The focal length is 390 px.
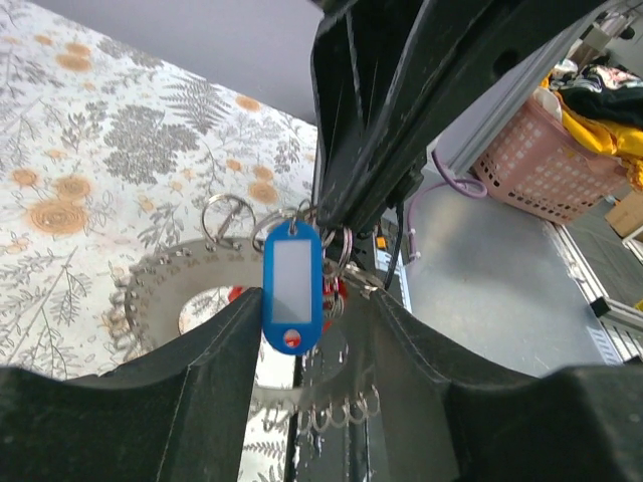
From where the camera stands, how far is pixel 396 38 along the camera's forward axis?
0.446 ft

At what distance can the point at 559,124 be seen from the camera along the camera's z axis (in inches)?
25.75

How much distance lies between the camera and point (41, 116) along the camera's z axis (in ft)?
1.37

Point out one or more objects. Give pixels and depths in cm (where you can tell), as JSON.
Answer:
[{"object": "grey keyring", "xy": [166, 289]}, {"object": "red key", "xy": [341, 289]}, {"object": "blue-tagged key", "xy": [292, 284], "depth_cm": 14.3}, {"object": "pink basket", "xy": [548, 151], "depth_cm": 69.0}]

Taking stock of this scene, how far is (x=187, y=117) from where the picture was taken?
0.53m

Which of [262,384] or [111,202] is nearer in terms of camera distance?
[262,384]

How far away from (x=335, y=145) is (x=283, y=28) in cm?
57.7

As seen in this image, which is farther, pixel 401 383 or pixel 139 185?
pixel 139 185

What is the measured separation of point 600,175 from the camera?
2.354 ft

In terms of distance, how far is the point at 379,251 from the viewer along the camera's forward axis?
1.676 ft

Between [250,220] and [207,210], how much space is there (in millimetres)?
49

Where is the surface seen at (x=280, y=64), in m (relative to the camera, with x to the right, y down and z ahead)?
(-0.074, -0.311, 0.666)

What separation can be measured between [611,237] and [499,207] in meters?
3.98

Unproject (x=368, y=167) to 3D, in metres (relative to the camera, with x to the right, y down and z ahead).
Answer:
(0.015, -0.027, 0.135)

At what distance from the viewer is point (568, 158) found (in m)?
0.69

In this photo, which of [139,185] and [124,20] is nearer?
[139,185]

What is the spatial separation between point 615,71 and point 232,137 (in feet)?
2.32

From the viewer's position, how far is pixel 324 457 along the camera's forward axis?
0.30 m
